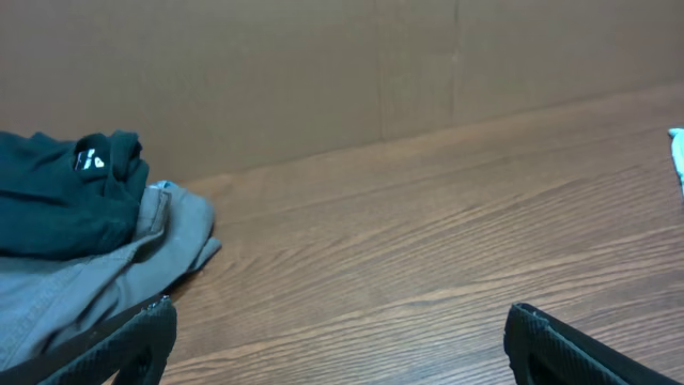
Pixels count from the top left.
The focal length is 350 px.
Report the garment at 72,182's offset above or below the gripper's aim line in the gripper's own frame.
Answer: down 2.8 in
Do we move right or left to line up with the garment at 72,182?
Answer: left
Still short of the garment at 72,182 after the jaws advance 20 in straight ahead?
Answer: no
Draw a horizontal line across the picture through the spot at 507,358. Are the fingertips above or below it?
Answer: above
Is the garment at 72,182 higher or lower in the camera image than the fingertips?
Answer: higher
